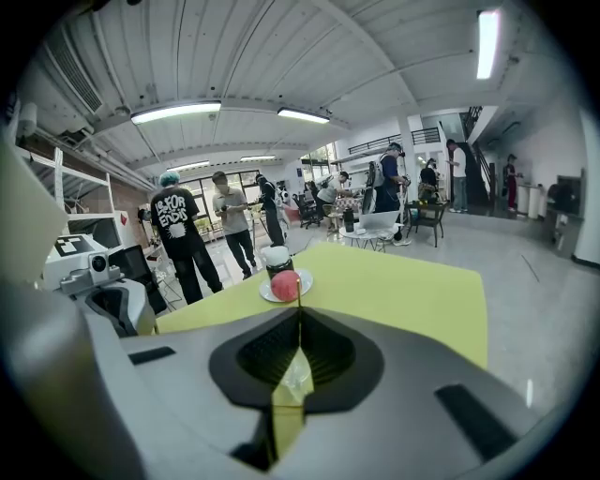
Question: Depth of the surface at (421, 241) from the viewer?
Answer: 6 feet

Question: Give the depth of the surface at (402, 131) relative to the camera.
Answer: 7 feet

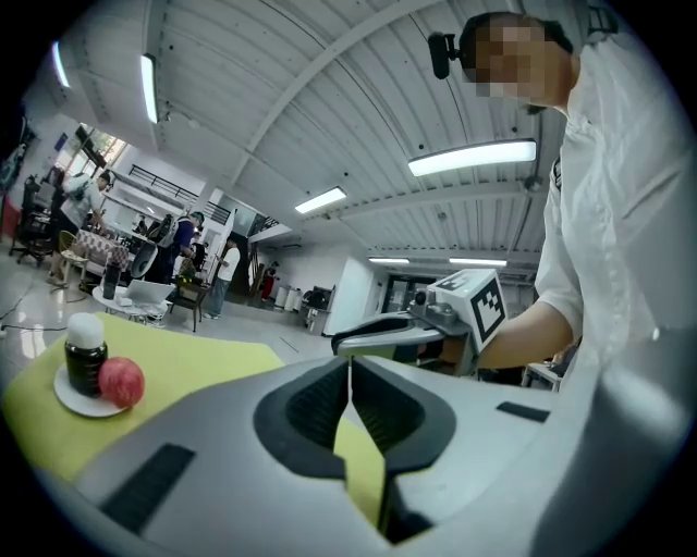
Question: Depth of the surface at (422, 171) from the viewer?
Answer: 4 feet

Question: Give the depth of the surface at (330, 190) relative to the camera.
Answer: 7 feet

